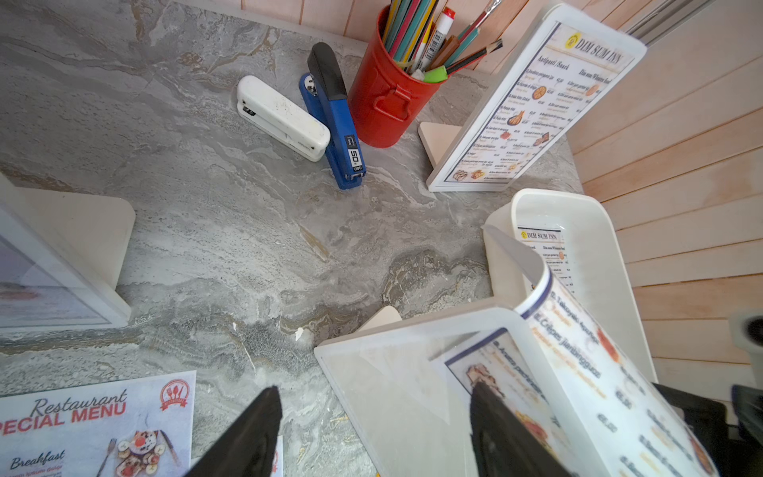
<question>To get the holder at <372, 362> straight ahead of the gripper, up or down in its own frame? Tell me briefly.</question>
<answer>Move down.</answer>
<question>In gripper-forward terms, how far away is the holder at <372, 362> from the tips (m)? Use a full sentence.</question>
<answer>The axial distance from the jaws to the holder at <372, 362> is 0.083 meters.</answer>
